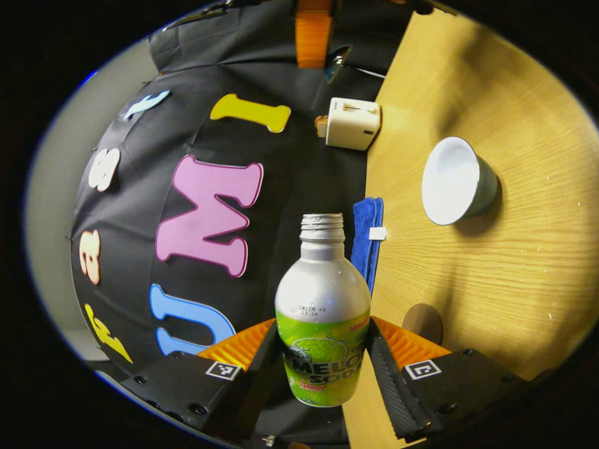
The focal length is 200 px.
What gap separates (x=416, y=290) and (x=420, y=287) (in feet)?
0.039

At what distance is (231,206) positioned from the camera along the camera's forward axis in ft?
1.605

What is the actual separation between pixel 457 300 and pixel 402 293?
0.128m

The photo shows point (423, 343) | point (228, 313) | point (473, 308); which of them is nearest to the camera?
point (423, 343)

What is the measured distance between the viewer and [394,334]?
0.297ft

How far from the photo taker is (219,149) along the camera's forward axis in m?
0.547

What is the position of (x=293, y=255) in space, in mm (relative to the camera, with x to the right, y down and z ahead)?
(-16, 87, 493)

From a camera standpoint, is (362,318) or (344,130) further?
(344,130)

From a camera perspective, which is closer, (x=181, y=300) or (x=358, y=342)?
(x=358, y=342)

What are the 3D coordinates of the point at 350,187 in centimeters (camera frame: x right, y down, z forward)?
(14.9, -12.4, 55.9)

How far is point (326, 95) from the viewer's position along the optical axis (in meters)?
0.577

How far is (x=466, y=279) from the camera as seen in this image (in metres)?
0.136

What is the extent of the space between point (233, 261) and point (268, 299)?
136 mm

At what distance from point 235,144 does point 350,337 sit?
621mm

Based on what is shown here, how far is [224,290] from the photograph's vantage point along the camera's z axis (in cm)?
44.9

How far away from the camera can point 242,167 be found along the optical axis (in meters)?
0.523

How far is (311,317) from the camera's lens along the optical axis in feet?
0.293
